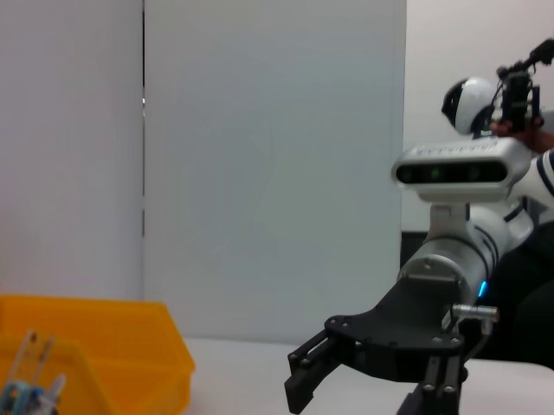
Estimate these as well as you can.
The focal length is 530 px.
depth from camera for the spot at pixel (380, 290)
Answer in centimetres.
76.7 cm
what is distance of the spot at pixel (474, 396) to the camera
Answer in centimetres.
60.3 cm
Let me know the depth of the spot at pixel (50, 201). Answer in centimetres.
62.4 cm
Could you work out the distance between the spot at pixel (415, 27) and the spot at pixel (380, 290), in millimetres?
2164 mm
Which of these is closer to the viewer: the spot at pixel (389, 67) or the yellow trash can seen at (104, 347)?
The yellow trash can seen at (104, 347)
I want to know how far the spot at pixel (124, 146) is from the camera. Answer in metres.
0.777 m
